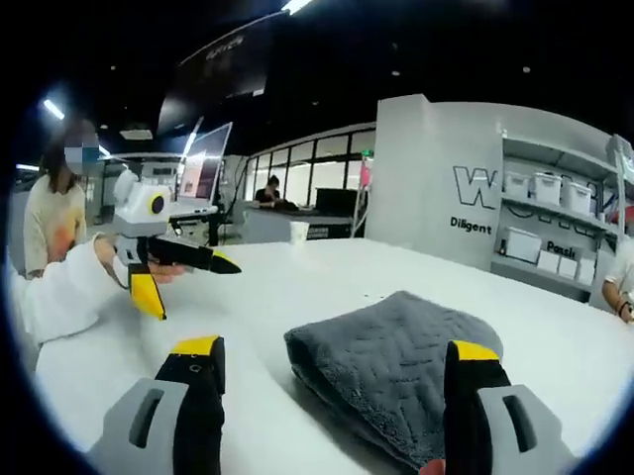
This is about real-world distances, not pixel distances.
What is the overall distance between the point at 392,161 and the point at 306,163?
111.97 inches

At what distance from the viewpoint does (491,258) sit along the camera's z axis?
1439 millimetres

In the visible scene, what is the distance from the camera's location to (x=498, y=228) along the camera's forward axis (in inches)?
69.71

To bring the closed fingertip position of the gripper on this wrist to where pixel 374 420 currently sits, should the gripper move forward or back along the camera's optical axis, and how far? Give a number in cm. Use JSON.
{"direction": "back", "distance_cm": 3.3}

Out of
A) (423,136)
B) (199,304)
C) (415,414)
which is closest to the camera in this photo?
(415,414)

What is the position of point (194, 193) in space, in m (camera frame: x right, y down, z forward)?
(-0.414, -0.166, 0.543)

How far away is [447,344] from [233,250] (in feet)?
2.05

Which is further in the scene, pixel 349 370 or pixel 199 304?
pixel 199 304

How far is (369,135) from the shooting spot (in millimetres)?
3547

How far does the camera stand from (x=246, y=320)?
0.27 metres

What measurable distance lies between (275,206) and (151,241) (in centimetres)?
282.7

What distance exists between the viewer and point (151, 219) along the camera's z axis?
0.647ft

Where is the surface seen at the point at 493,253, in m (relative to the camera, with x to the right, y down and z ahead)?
(1.531, 0.065, 1.498)

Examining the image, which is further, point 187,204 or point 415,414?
point 187,204

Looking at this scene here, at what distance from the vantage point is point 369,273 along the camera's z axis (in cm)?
55.7

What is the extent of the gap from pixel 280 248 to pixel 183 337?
1.731 feet

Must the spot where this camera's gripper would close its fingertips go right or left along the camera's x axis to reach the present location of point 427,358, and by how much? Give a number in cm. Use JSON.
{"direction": "right", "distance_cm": 6.9}

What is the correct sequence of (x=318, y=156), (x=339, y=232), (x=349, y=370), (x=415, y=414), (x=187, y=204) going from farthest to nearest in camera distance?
(x=318, y=156), (x=339, y=232), (x=187, y=204), (x=349, y=370), (x=415, y=414)

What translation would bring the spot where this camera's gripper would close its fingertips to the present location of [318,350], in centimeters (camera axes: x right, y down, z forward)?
(-1.8, 2.4, 1.8)

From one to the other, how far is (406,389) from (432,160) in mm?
2770

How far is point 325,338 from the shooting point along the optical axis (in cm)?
15.8

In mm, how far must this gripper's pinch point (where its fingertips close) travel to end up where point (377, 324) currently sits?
74

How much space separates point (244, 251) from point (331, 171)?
4.07m

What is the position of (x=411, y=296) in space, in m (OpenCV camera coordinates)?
(0.105, 0.062, 0.244)

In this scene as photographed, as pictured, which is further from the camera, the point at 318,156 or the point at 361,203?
the point at 318,156

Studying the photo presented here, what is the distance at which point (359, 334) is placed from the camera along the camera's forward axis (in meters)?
0.17

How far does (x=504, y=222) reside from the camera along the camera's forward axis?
171.5 cm
